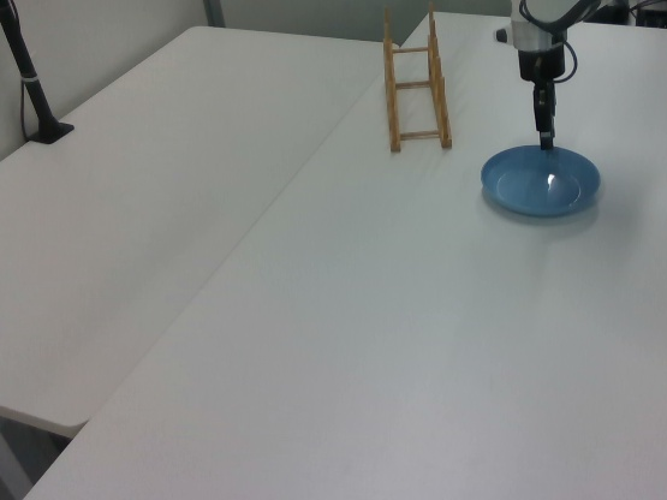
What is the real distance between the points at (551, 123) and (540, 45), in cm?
13.1
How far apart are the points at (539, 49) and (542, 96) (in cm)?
7.7
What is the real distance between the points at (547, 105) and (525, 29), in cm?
12.7
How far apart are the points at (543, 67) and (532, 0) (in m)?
0.175
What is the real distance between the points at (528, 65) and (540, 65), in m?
0.021
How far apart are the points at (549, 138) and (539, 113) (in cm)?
6.6
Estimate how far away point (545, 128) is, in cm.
123.9
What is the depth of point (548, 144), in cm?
127.1
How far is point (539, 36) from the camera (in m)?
1.177
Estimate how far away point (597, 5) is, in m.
1.083
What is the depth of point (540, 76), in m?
1.213
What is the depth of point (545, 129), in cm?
123.9
